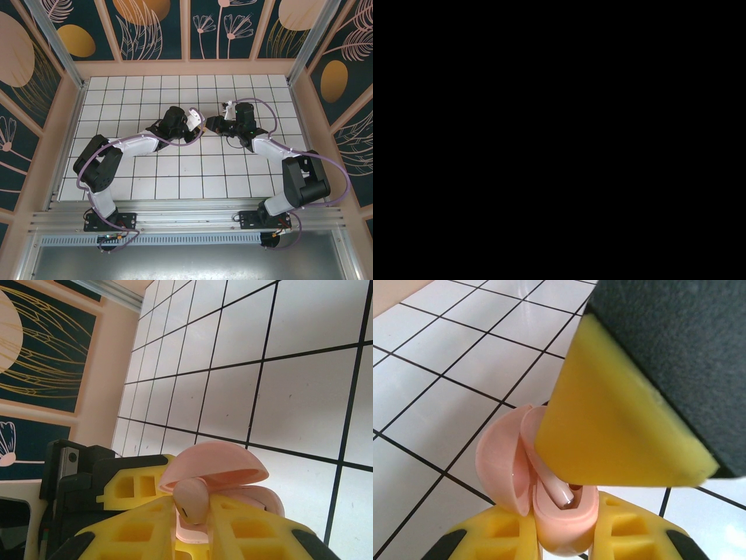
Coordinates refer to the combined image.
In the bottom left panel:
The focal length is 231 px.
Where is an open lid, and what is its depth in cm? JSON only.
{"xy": [212, 467], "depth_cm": 8.7}
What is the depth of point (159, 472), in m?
0.12
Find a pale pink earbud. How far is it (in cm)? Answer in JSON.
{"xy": [191, 503], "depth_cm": 8.4}
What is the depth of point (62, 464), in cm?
13.5
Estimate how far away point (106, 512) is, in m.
0.11
